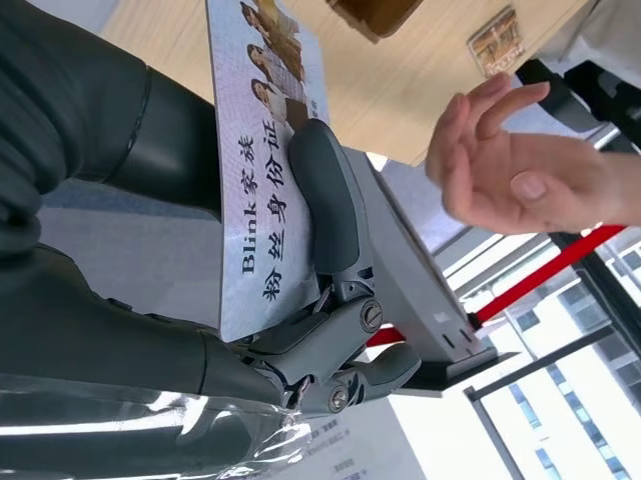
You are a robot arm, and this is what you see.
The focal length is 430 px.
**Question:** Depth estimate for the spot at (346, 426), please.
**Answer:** The spot at (346, 426) sits about 127.0 inches away.

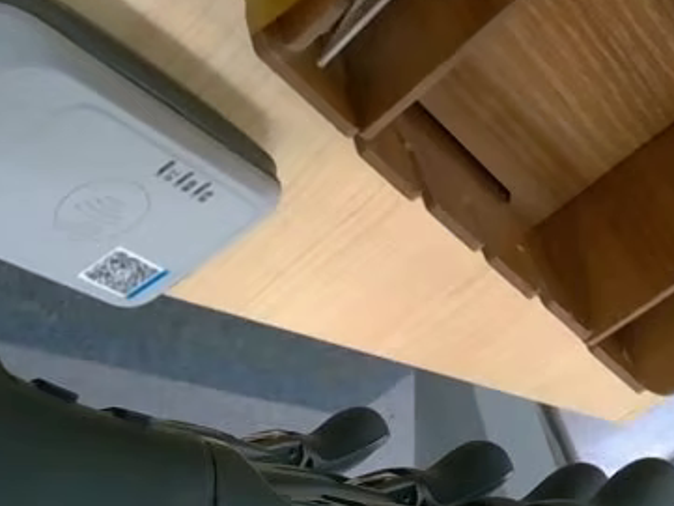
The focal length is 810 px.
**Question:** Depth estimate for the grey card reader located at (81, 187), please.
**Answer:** The grey card reader located at (81, 187) sits about 11.0 inches away.

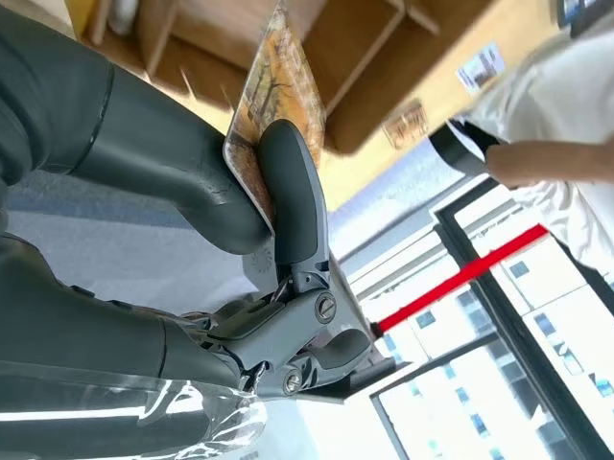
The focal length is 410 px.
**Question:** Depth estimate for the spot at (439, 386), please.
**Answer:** The spot at (439, 386) sits about 145.1 inches away.

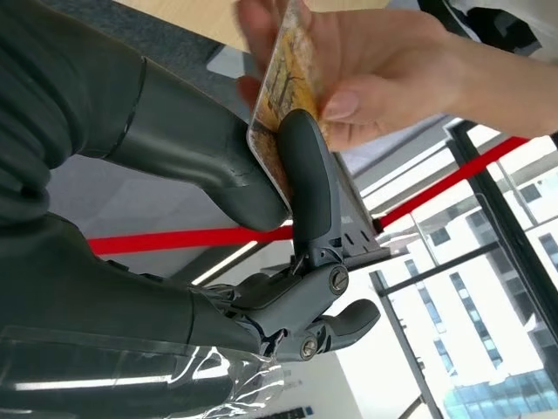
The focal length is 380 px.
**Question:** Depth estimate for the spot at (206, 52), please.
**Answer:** The spot at (206, 52) sits about 59.2 inches away.

